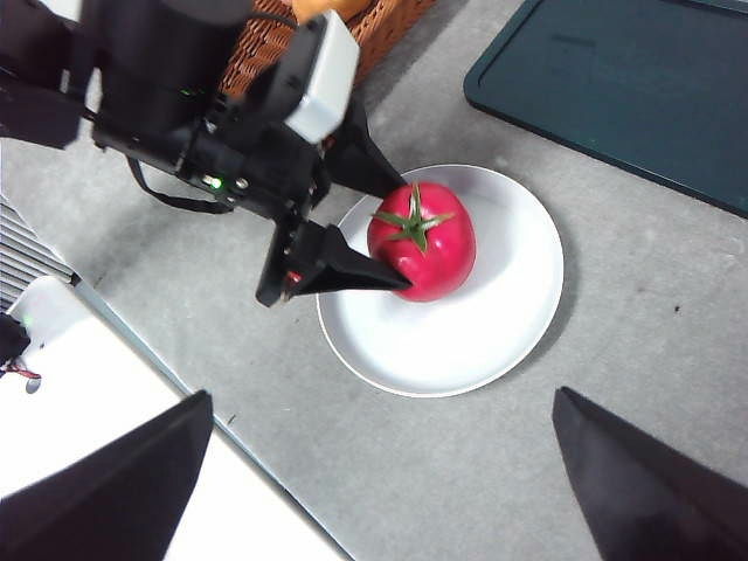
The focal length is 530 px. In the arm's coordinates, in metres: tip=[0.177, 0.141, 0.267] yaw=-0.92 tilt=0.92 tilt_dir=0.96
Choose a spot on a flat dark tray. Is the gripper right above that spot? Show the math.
Flat dark tray: at (631, 82)
Going straight down, the gripper lands at: (524, 502)
Error right in the picture ~ 0.116 m
Error up in the picture ~ 0.295 m
Picture right, in the arm's axes = (cos(yaw), sin(yaw)) = (cos(-0.92), sin(-0.92)) = (0.606, -0.796)
Picture up, in the arm's axes = (-sin(yaw), cos(yaw)) = (0.796, 0.606)
Move = error right * picture right + error up * picture up = 0.116 * (0.606, -0.796) + 0.295 * (0.796, 0.606) = (0.305, 0.086) m
New position = tip + move = (0.177, 0.141) + (0.305, 0.086) = (0.482, 0.227) m
Distance to move = sqrt(0.305**2 + 0.086**2) = 0.317 m
Lined up (within 0.02 m)? 0.317 >= 0.02, so no
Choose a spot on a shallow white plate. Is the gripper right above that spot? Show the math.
Shallow white plate: at (491, 327)
Going straight down, the gripper lands at: (524, 502)
Error right in the picture ~ -0.008 m
Error up in the picture ~ 0.112 m
Picture right, in the arm's axes = (cos(yaw), sin(yaw)) = (cos(-0.92), sin(-0.92)) = (0.606, -0.796)
Picture up, in the arm's axes = (-sin(yaw), cos(yaw)) = (0.796, 0.606)
Move = error right * picture right + error up * picture up = -0.008 * (0.606, -0.796) + 0.112 * (0.796, 0.606) = (0.084, 0.074) m
New position = tip + move = (0.177, 0.141) + (0.084, 0.074) = (0.261, 0.215) m
Distance to move = sqrt(0.084**2 + 0.074**2) = 0.112 m
Lined up (within 0.02 m)? 0.112 >= 0.02, so no
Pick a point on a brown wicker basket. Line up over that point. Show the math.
Brown wicker basket: at (374, 23)
Going straight down, the gripper lands at: (524, 502)
Error right in the picture ~ -0.070 m
Error up in the picture ~ 0.362 m
Picture right, in the arm's axes = (cos(yaw), sin(yaw)) = (cos(-0.92), sin(-0.92)) = (0.606, -0.796)
Picture up, in the arm's axes = (-sin(yaw), cos(yaw)) = (0.796, 0.606)
Move = error right * picture right + error up * picture up = -0.070 * (0.606, -0.796) + 0.362 * (0.796, 0.606) = (0.246, 0.275) m
New position = tip + move = (0.177, 0.141) + (0.246, 0.275) = (0.423, 0.416) m
Distance to move = sqrt(0.246**2 + 0.275**2) = 0.369 m
Lined up before moving (within 0.02 m)? 0.369 >= 0.02, so no
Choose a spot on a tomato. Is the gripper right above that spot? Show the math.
Tomato: at (427, 246)
Going straight down, the gripper lands at: (524, 502)
Error right in the picture ~ -0.033 m
Error up in the picture ~ 0.143 m
Picture right, in the arm's axes = (cos(yaw), sin(yaw)) = (cos(-0.92), sin(-0.92)) = (0.606, -0.796)
Picture up, in the arm's axes = (-sin(yaw), cos(yaw)) = (0.796, 0.606)
Move = error right * picture right + error up * picture up = -0.033 * (0.606, -0.796) + 0.143 * (0.796, 0.606) = (0.094, 0.113) m
New position = tip + move = (0.177, 0.141) + (0.094, 0.113) = (0.271, 0.254) m
Distance to move = sqrt(0.094**2 + 0.113**2) = 0.147 m
Lined up (within 0.02 m)? 0.147 >= 0.02, so no
